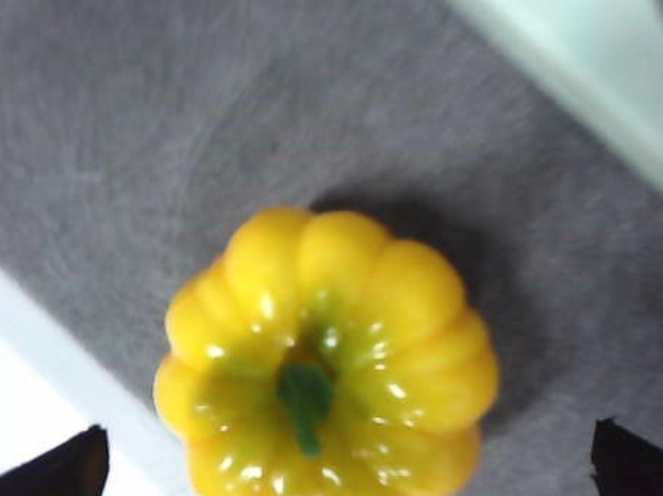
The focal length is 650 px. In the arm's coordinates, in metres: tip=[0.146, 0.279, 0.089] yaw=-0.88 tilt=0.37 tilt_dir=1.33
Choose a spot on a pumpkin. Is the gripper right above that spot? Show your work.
Pumpkin: pixel (325, 373)
Going straight down, the gripper lands at: (373, 416)
Gap right in the image ≈ -0.011 m
Gap up in the image ≈ 0.010 m
Image right, in the arm's axes = (cos(yaw), sin(yaw)) = (cos(-0.88), sin(-0.88)) = (0.637, -0.771)
Image up, in the arm's axes = (-sin(yaw), cos(yaw)) = (0.771, 0.637)
Move = gap right × image right + gap up × image up = -0.011 × (0.637, -0.771) + 0.010 × (0.771, 0.637) = (0.001, 0.015) m
Target = tip + move = (0.146, 0.279) + (0.001, 0.015) = (0.147, 0.294) m
Length of the move = √(0.001² + 0.015²) = 0.015 m
Lined up (within 0.02 m)? 0.015 < 0.02, so yes
